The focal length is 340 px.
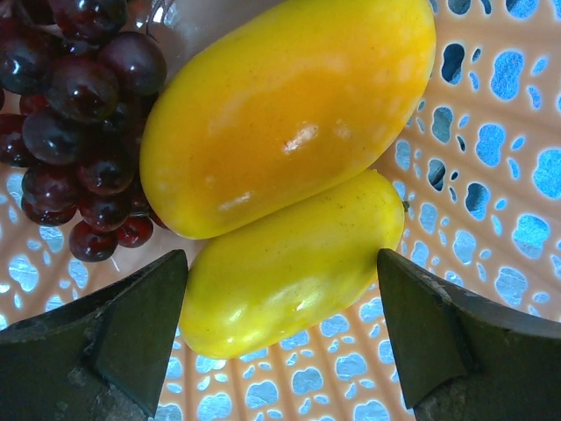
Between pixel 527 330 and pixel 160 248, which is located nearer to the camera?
pixel 527 330

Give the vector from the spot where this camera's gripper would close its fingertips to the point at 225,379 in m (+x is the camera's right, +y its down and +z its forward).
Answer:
(-0.026, 0.062, 0.013)

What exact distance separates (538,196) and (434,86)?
0.177 feet

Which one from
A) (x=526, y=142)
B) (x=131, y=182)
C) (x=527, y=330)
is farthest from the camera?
(x=131, y=182)

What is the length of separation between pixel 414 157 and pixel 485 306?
0.267 feet

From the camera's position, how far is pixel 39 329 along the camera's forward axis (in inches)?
2.68

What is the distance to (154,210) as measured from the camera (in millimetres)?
126

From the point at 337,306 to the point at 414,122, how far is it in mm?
85

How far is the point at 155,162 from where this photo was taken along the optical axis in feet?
0.376

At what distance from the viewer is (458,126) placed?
122mm

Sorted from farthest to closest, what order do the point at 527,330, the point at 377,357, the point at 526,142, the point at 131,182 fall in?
the point at 377,357 → the point at 131,182 → the point at 526,142 → the point at 527,330

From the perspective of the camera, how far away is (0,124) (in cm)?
10.7

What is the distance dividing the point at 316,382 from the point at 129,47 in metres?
0.153

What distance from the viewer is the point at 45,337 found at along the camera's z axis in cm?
6.2

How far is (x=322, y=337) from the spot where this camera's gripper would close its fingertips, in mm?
55

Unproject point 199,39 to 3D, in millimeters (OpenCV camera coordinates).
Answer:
(-33, -65, 129)

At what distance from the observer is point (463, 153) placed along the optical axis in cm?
12.3

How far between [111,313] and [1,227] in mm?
71

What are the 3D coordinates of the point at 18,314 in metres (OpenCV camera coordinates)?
(-0.091, 0.036, 0.116)

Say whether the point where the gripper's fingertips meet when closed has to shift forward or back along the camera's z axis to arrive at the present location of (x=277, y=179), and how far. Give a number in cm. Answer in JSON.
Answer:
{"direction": "back", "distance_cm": 3.3}

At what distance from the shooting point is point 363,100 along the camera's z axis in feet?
0.368

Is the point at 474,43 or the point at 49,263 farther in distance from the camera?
the point at 49,263

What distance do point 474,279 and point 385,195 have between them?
47 millimetres

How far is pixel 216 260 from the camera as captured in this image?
13.6 cm

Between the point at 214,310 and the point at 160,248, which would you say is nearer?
the point at 214,310

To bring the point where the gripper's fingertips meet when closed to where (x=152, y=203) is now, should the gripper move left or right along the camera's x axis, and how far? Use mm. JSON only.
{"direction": "left", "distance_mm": 46}

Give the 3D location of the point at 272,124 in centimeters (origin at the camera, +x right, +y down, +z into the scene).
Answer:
(-0.4, -2.7, 10.9)
